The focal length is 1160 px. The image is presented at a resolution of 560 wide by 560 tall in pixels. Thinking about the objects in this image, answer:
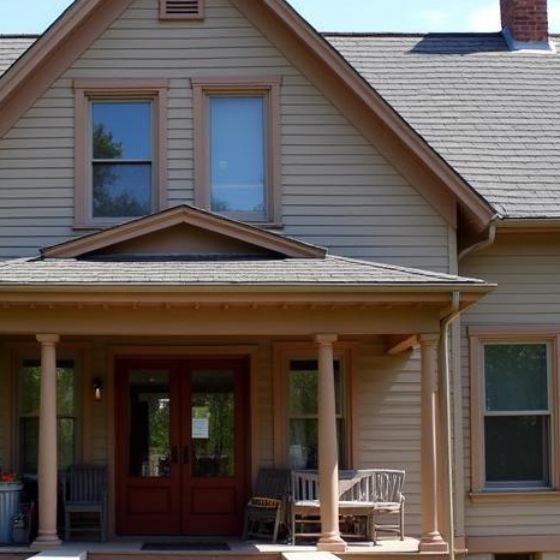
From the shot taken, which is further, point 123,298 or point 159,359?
point 159,359

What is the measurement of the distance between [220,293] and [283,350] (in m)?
2.64

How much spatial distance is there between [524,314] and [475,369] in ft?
3.02

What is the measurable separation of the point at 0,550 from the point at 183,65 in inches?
241

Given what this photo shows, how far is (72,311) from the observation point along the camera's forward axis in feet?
38.9

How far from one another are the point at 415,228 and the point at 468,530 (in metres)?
3.69

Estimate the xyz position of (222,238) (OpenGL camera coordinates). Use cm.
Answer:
(-66, 48, -1328)

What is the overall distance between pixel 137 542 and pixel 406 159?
18.2 feet

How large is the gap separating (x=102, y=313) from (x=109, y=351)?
207 cm

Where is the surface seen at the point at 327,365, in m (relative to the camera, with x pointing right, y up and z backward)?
(0.49, -0.89, -12.10)

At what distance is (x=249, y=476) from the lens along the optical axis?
45.5 ft

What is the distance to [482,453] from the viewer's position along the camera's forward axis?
47.2 feet

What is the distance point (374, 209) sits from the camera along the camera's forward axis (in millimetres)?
14092

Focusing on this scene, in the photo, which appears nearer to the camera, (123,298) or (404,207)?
(123,298)

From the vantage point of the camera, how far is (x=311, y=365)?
14.1m

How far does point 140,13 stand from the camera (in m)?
14.0

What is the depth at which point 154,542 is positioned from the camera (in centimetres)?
1327

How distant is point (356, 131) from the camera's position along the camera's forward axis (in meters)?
14.1

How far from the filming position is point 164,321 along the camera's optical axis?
12.0m

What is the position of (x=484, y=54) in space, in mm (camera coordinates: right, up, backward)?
(3008, 3332, -17489)
